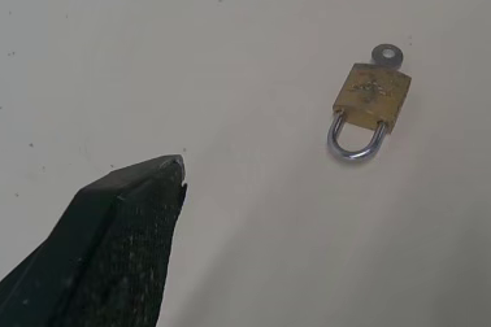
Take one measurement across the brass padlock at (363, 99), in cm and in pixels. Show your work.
Actual span ≈ 2.3 cm
Opposite edges: (342, 89), (397, 117)
Apparent span = √((397 - 342)² + (117 - 89)²) = 62 px
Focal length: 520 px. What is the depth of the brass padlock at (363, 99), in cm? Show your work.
Distance = focal length · actual span / apparent span = 520 · 2.3 / 62 = 19.3 cm
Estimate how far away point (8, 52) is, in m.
0.243
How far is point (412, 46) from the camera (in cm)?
20.8
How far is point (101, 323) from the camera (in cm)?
6.5
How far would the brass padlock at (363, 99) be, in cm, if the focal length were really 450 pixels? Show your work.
Distance = focal length · actual span / apparent span = 450 · 2.3 / 62 = 16.7 cm
